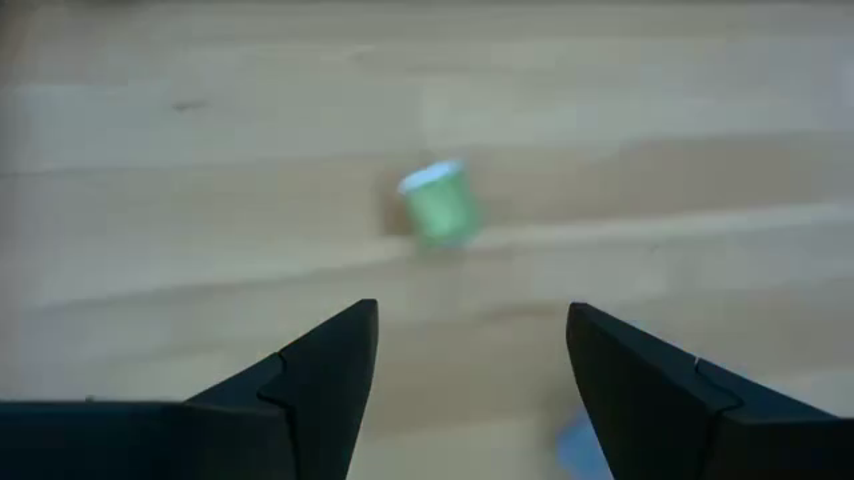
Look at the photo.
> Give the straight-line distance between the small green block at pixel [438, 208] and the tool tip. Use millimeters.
About 97 millimetres from the small green block at pixel [438, 208].
